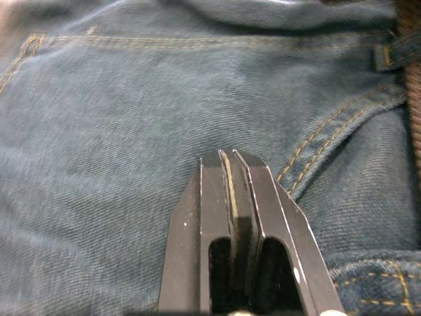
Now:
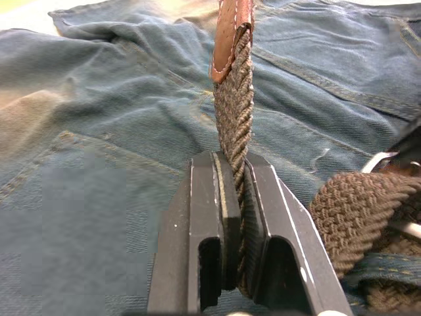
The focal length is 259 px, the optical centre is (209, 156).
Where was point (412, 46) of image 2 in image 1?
out of view
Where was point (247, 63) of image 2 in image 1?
moved
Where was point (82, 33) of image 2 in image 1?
out of view
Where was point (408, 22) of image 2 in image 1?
out of view
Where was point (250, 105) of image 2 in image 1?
moved
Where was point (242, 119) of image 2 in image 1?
moved
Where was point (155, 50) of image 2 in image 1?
out of view
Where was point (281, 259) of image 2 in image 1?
on the gripper
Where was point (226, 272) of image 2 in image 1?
on the gripper
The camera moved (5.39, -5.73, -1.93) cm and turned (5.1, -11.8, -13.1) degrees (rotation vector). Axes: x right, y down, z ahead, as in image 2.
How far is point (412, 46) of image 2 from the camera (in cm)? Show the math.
Match in image 1: out of view, so can't triangulate
Estimated depth ≈ 24.9 cm
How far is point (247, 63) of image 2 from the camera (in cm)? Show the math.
Match in image 1: it moved, so can't triangulate
Estimated depth ≈ 7.4 cm
